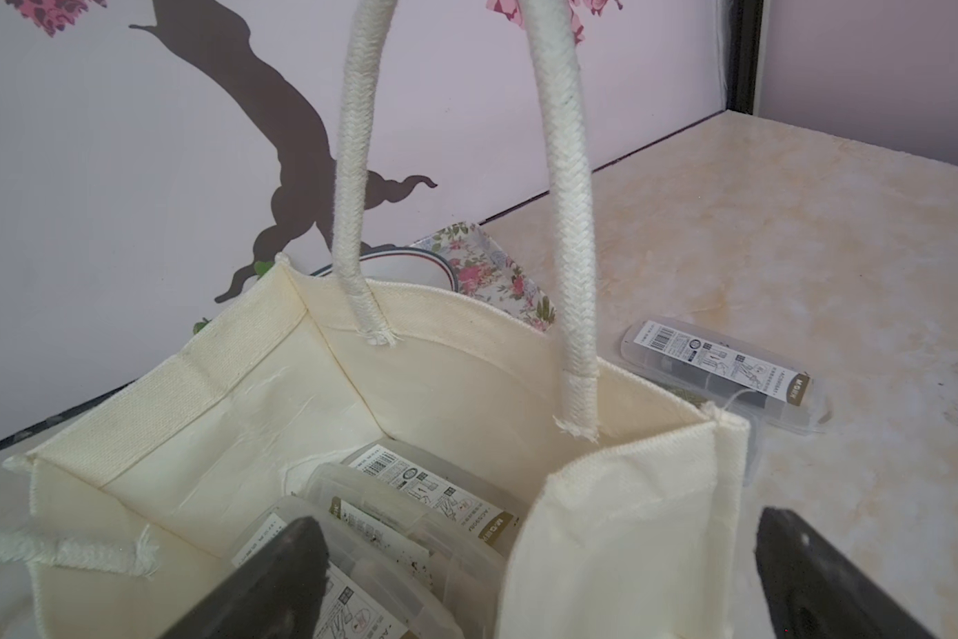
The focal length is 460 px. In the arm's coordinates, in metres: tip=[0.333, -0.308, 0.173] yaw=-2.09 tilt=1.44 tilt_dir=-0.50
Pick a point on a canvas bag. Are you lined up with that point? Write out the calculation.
Canvas bag: at (334, 362)
Spot straight below the gripper: (545, 581)
Error right in the image ≈ -0.122 m
Error up in the image ≈ 0.137 m
Image right, in the arm's axes = (cos(yaw), sin(yaw)) = (cos(-2.09), sin(-2.09)) = (-0.496, -0.868)
Image up, in the arm's axes = (-sin(yaw), cos(yaw)) = (0.868, -0.496)
Move = error right × image right + error up × image up = -0.122 × (-0.496, -0.868) + 0.137 × (0.868, -0.496) = (0.179, 0.038) m
New position = tip + move = (0.333, -0.308) + (0.179, 0.038) = (0.512, -0.270) m
Distance to move = √(0.179² + 0.038²) = 0.183 m
Lined up (within 0.02 m)? 0.183 ≥ 0.02, so no
